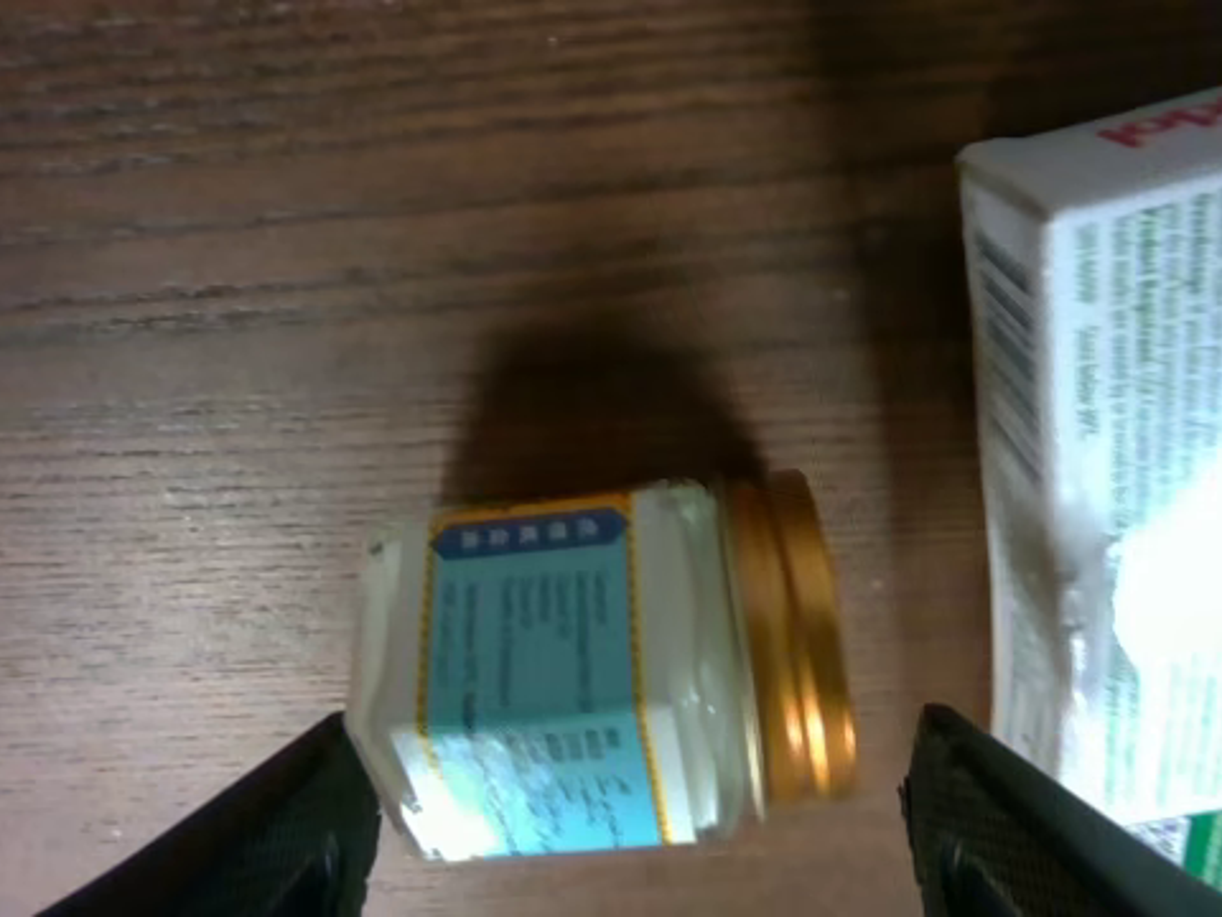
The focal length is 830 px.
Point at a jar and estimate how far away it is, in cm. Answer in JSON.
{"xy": [599, 704], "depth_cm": 7.9}
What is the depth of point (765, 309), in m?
0.101
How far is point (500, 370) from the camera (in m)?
0.105
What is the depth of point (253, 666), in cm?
12.9
